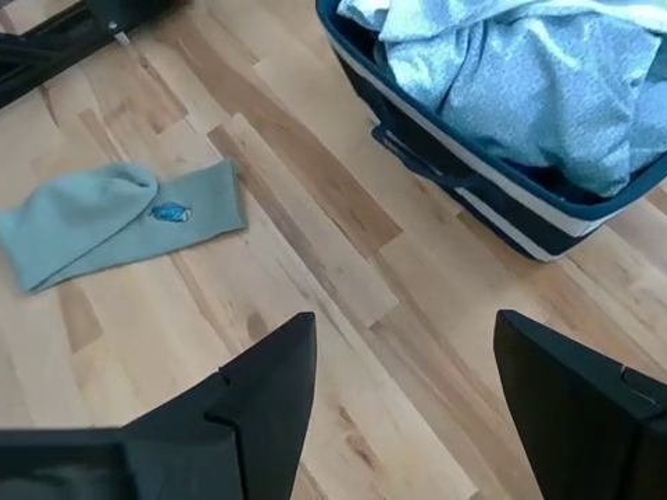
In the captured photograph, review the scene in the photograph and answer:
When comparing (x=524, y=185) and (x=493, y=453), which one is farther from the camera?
(x=493, y=453)

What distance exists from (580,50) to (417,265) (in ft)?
0.658

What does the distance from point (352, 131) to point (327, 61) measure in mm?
106

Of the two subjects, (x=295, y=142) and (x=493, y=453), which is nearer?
(x=493, y=453)

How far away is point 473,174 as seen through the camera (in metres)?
0.309

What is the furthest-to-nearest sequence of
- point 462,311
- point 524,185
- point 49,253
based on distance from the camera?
point 49,253 > point 462,311 > point 524,185

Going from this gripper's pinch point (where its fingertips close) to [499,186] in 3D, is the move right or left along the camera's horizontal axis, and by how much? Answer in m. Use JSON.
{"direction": "right", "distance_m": 0.092}

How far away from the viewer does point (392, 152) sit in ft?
1.413

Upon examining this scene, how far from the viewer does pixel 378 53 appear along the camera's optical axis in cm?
36.1

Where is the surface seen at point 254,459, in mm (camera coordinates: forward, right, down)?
(65, -11, 30)

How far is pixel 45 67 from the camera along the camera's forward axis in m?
0.581

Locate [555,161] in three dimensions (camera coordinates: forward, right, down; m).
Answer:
(0.330, 0.169, -0.067)

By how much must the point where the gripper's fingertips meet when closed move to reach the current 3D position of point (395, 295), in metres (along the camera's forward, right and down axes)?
(0.275, 0.034, 0.020)

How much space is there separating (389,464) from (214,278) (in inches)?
8.78

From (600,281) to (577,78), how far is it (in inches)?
6.51

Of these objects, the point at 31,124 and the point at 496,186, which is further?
the point at 31,124

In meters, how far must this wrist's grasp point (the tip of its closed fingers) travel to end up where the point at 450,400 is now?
0.261

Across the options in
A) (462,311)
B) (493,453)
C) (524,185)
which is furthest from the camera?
(462,311)

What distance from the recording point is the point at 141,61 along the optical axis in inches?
22.56

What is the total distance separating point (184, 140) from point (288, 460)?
0.477m

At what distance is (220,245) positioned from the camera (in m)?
0.440

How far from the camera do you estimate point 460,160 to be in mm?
311

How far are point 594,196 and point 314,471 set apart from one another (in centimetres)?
29.7

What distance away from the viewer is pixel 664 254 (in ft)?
1.139

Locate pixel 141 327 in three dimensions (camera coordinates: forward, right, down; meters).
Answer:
(0.422, -0.174, 0.070)

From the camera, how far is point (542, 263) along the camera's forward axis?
0.367 m

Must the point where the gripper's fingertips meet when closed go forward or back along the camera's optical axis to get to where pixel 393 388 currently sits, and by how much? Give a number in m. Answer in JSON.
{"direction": "forward", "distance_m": 0.245}
